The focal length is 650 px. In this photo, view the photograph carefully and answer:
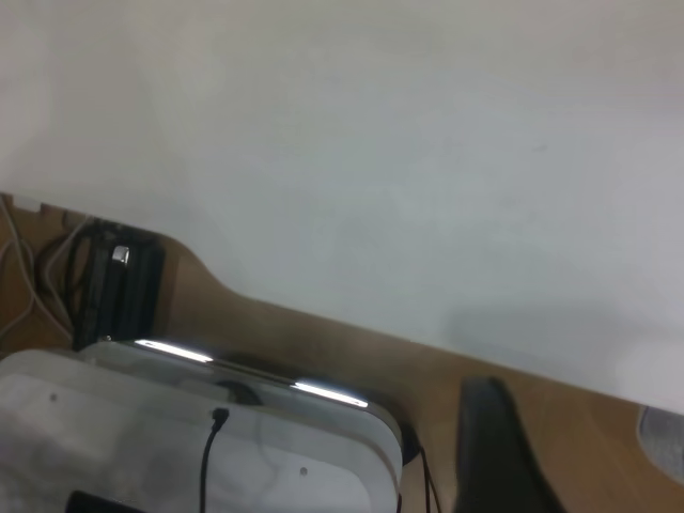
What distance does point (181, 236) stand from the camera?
1.400ft

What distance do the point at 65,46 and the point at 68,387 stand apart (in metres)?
0.406

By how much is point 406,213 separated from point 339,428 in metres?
0.449

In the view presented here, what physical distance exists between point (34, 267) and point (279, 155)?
1080mm

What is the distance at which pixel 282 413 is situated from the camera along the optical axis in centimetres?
77.7

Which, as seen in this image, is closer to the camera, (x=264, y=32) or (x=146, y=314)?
(x=264, y=32)

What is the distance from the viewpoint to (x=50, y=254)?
1.328 meters

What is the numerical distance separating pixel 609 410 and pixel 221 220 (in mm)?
915

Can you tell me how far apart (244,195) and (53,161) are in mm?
134

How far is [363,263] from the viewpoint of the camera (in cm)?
40.9

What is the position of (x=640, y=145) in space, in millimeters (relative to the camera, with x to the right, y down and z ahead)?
(181, -69, 391)

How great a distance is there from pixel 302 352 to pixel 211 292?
221 millimetres

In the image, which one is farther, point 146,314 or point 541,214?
point 146,314

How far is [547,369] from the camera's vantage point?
391 mm

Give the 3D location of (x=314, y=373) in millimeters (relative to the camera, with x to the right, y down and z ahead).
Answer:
(-42, 217, 1263)

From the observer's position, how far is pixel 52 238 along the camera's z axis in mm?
1329

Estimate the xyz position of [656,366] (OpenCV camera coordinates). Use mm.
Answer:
(187, 61, 384)

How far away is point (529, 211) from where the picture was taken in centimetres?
39.7

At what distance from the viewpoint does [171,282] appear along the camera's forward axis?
131.2cm

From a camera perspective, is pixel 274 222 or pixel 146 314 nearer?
pixel 274 222

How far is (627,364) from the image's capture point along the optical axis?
0.386 m
